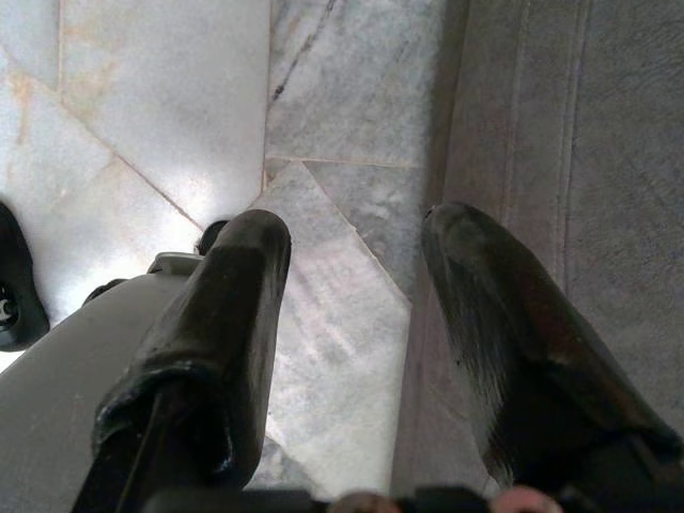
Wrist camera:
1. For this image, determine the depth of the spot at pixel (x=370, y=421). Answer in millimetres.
701 mm.
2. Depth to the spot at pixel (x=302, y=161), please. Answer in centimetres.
62 cm.
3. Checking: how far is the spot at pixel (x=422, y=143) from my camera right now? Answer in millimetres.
645 mm.
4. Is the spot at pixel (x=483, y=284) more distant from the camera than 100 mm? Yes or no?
No.
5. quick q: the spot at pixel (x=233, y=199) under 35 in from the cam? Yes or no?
Yes.
